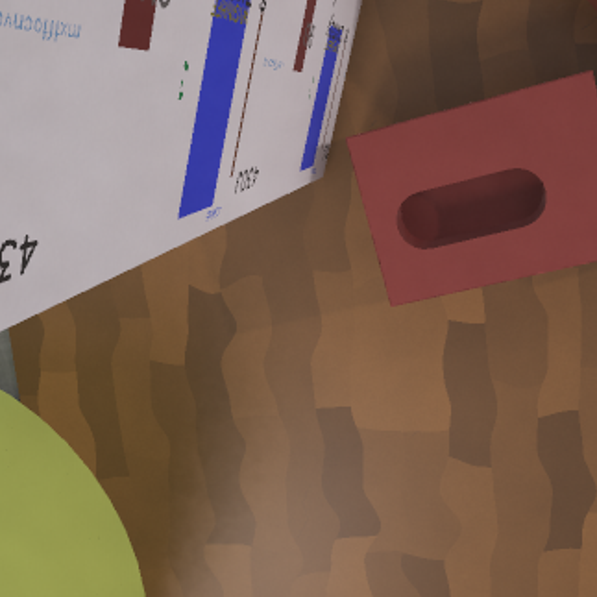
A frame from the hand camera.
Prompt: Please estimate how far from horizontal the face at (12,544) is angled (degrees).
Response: Approximately 90°.

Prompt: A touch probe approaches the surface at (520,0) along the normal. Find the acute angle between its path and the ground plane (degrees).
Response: Approximately 90°.

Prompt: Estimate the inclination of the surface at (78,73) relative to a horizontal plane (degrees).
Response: Approximately 90°.

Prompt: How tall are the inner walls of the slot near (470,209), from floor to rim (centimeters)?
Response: Approximately 1.4 cm.

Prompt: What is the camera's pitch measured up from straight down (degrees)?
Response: Approximately 20°.

